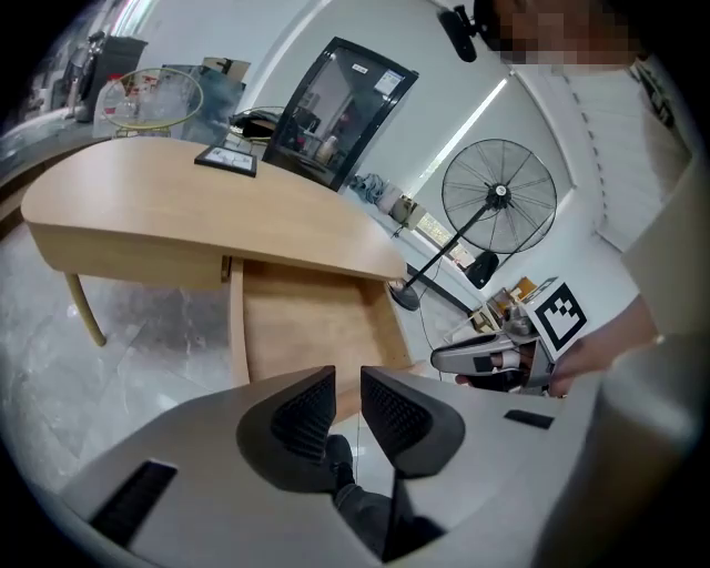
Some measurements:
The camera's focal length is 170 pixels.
proximity winner the pedestal fan at [499, 199] vs the surface at [244, 179]: surface at [244, 179]
the surface at [255, 205] distance from viewpoint (mm): 268
far object the surface at [239, 203] vs the surface at [473, 265]: surface at [473, 265]
the surface at [323, 267] range from camera (mm): 269
depth of the surface at [450, 337] (mm): 1353
depth of the surface at [336, 353] (mm): 319
distance the surface at [473, 265] to the pedestal fan at [499, 199] (mm): 1316
